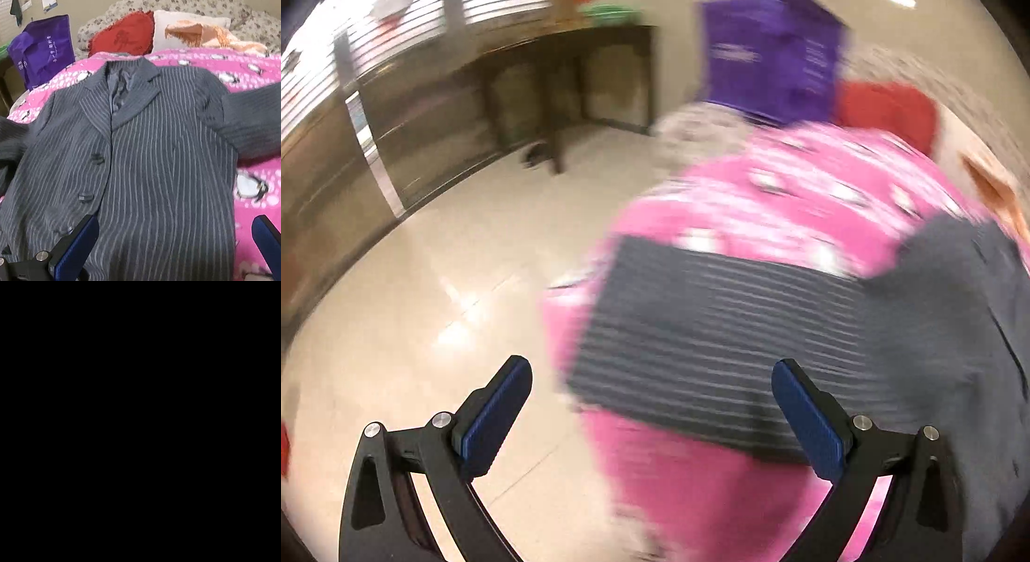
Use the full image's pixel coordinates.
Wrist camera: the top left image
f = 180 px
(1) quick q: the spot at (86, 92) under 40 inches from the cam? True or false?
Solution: true
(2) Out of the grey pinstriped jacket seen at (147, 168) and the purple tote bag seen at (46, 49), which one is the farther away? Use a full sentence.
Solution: For the grey pinstriped jacket seen at (147, 168) versus the purple tote bag seen at (46, 49), the deeper object is the purple tote bag.
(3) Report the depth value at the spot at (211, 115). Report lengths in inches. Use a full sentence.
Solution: The z-distance from the camera to the spot at (211, 115) is 10.7 inches.
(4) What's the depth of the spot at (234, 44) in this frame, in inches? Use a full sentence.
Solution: As far as I can tell, the spot at (234, 44) is 24.6 inches from the camera.
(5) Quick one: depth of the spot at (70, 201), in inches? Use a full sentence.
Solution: The distance from the camera to the spot at (70, 201) is 9.0 inches.
